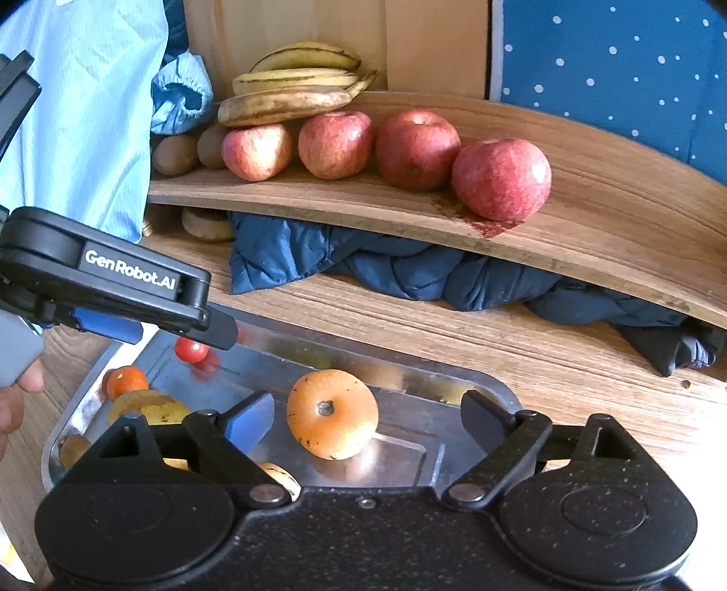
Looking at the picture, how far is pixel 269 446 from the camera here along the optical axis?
18.3cm

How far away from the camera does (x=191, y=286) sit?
9.9 centimetres

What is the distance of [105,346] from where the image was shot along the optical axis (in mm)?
240

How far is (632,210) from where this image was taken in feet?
0.734

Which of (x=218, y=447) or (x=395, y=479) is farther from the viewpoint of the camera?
(x=395, y=479)

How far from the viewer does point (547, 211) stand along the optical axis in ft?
0.751

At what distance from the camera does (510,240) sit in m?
0.205

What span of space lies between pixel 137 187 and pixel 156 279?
1.020 feet

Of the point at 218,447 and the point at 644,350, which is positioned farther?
the point at 644,350

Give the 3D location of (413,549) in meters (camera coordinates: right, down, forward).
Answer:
(0.007, 0.036, 0.043)

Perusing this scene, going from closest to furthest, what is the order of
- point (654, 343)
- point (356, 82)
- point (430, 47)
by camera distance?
point (654, 343)
point (430, 47)
point (356, 82)

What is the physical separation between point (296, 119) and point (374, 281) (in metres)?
0.155

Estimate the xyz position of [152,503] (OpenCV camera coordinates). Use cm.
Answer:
(-3.9, 3.4, 4.5)

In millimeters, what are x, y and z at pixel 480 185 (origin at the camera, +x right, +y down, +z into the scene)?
(71, -81, 195)

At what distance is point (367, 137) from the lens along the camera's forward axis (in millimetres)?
242

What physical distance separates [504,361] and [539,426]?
0.475ft

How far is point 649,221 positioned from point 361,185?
263mm

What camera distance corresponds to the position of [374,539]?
45mm

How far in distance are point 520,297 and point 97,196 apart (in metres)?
0.418

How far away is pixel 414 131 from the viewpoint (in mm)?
215

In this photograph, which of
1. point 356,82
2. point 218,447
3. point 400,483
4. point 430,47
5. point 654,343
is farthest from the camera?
point 356,82

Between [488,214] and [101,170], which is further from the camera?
[101,170]

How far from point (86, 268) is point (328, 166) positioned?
8.26 inches
